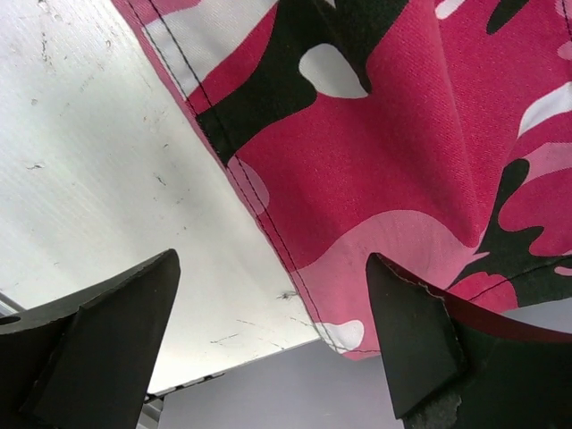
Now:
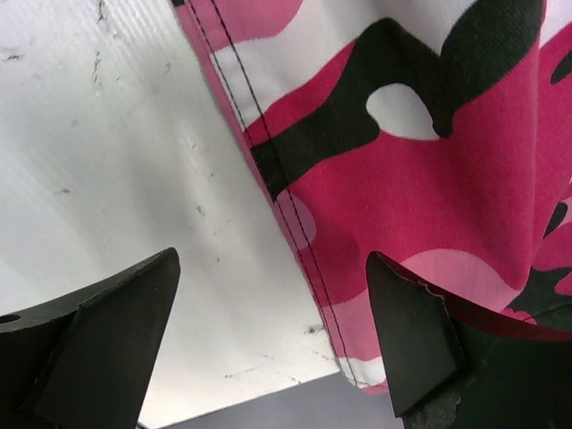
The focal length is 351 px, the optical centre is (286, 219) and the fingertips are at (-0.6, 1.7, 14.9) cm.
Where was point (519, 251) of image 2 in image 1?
[463, 205]
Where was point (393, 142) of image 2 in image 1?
[331, 103]
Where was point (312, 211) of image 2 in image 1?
[261, 176]
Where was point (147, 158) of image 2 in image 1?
[105, 132]
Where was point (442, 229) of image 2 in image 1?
[393, 189]
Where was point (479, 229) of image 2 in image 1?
[425, 186]
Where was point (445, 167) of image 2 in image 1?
[382, 124]
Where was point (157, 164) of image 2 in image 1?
[115, 138]
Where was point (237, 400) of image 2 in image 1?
[225, 366]
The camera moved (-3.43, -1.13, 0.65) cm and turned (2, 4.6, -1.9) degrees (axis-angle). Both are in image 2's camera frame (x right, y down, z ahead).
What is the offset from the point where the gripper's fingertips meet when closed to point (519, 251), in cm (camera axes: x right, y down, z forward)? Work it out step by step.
Match in image 1: (463, 205)
Lens distortion: small
With the camera's turn undone = (463, 205) rotated by (-2, -4.6, 1.9) degrees = (429, 223)
Disparity in x = 429 - 519 = -90 px
Pixels from centre = 429 - 286 = 143 px
Depth = (focal length * move right - pixels from centre * move ahead) / disparity = (351 * (-3.43) - 143 * 0.65) / (-90) = (-1203.93 - 92.95) / (-90) = -1296.88 / (-90) = 14.4 cm
Right of the camera = (x - centre x) * depth / focal length = (519 - 286) * 14.4 / 351 = 9.6 cm
Down from the camera = (y - centre y) * depth / focal length = (251 - 219) * 14.4 / 351 = 1.3 cm
From the fingertips = (right, down, depth) - fingertips = (9.6, 1.3, 14.4) - (-0.6, 1.7, 14.9) = (10.2, -0.4, -0.5) cm
Would the fingertips close on that exact spot? no
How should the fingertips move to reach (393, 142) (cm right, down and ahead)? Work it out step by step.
Match in image 1: (331, 103)
Lens distortion: small
With the camera's turn undone = (331, 103) rotated by (-2, -4.6, 1.9) degrees = (306, 118)
Disparity in x = 306 - 393 = -87 px
Pixels from centre = 306 - 286 = 20 px
Depth = (focal length * move right - pixels from centre * move ahead) / disparity = (351 * (-3.43) - 20 * 0.65) / (-87) = (-1203.93 - 13) / (-87) = -1216.93 / (-87) = 14.0 cm
Right of the camera = (x - centre x) * depth / focal length = (393 - 286) * 14.0 / 351 = 4.3 cm
Down from the camera = (y - centre y) * depth / focal length = (142 - 219) * 14.0 / 351 = -3.1 cm
From the fingertips = (right, down, depth) - fingertips = (4.3, -3.1, 14.0) - (-0.6, 1.7, 14.9) = (4.9, -4.8, -0.9) cm
Would the fingertips close on that exact spot? no
